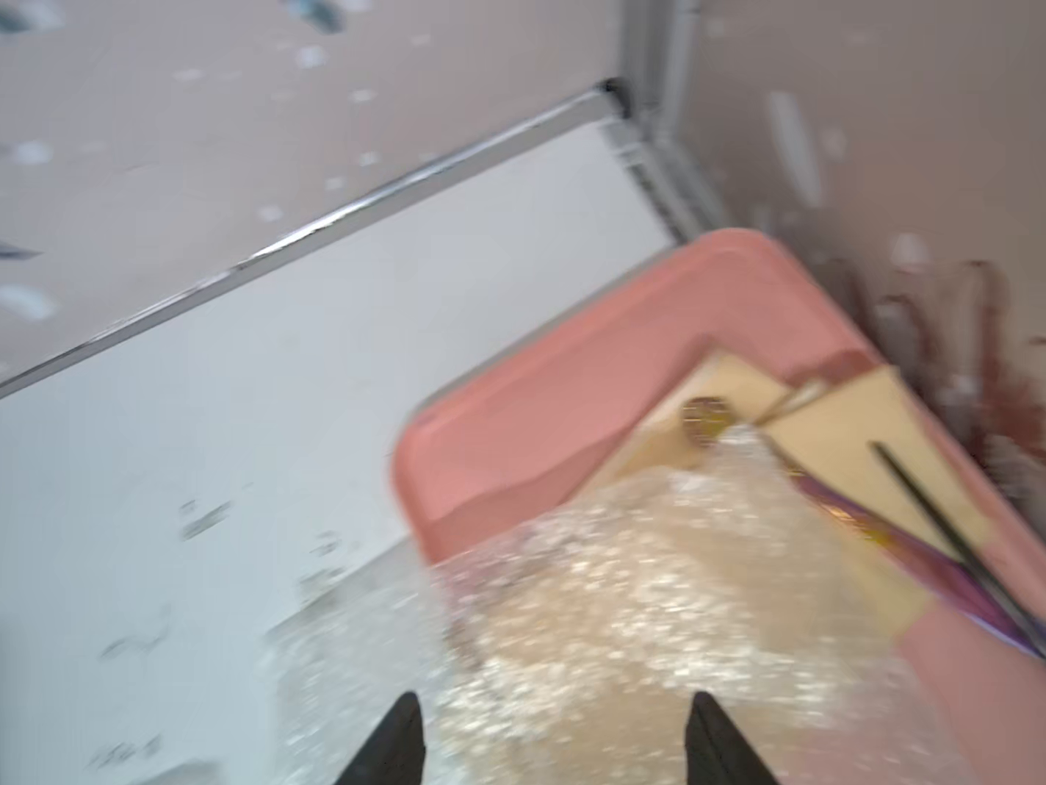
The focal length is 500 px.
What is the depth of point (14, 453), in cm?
32.5
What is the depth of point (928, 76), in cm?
22.8
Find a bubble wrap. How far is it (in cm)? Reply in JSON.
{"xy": [669, 589], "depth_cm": 25.2}
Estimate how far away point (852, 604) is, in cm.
24.2
